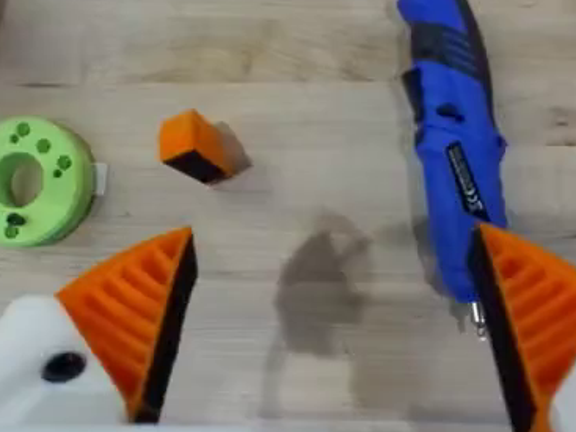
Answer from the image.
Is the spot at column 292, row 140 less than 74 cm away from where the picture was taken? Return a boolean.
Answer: true
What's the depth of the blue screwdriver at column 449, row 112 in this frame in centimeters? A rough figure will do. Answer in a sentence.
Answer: That's 35 cm.
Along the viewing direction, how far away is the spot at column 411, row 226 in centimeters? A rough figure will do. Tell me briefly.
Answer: About 38 cm.
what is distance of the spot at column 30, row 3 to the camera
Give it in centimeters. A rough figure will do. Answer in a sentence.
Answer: The depth is 43 cm.
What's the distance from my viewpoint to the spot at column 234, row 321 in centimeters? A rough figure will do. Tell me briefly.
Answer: Roughly 39 cm.
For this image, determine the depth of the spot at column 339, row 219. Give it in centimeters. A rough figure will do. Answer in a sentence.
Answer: The depth is 39 cm.
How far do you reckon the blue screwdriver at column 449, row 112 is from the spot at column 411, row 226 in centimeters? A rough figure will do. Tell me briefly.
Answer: Close to 8 cm.
